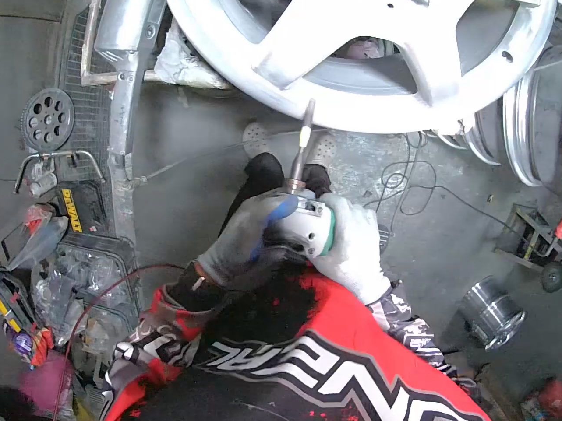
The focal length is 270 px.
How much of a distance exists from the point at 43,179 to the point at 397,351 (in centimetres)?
158.2

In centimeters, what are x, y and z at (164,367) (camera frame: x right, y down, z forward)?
(-15.7, 21.2, 29.2)

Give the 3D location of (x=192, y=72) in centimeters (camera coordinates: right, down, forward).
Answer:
(-13.8, -21.4, 36.2)

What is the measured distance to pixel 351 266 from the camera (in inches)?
14.00

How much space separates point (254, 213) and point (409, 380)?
25.3 cm

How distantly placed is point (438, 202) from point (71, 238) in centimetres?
201.0

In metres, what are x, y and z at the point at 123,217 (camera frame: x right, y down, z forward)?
(-0.833, 0.040, 1.250)

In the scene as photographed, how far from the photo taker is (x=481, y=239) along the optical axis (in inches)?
53.70

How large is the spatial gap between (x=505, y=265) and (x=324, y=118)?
1.931 meters

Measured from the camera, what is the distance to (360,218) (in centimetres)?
38.1

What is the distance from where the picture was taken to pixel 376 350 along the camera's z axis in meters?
0.235

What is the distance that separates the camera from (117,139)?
1.225 ft

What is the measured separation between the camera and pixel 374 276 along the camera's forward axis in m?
0.364

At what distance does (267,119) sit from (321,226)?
0.811 m

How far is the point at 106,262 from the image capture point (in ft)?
3.696

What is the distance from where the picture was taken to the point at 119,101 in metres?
0.346

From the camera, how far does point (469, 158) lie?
3.989ft
